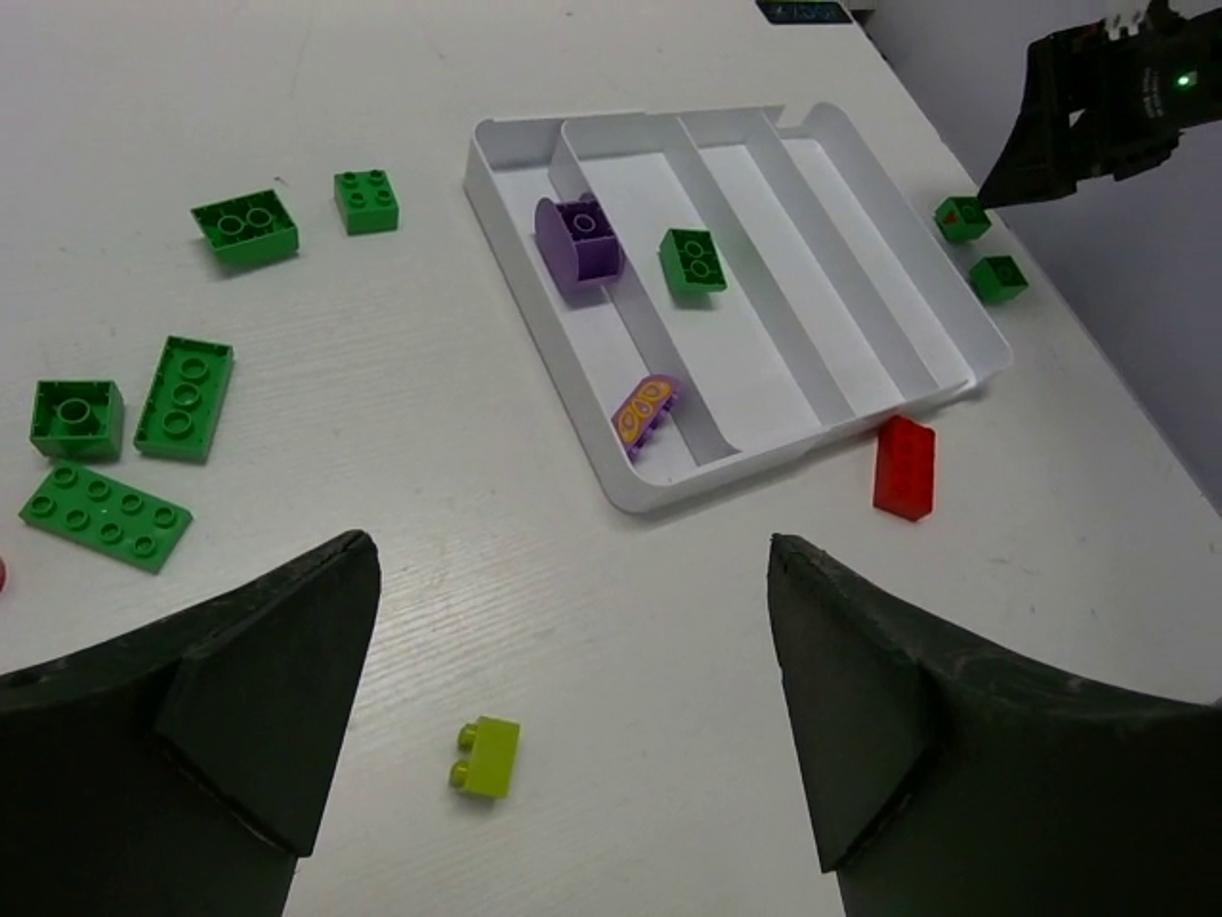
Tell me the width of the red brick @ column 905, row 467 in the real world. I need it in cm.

About 3.7 cm

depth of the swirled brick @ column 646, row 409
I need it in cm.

About 42.9 cm

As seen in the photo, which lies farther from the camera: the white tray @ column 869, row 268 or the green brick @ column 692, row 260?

The white tray

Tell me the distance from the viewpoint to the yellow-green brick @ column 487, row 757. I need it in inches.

About 12.9 in

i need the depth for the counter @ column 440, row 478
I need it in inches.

About 16.2 in

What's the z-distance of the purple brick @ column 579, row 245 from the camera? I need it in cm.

About 45.2 cm

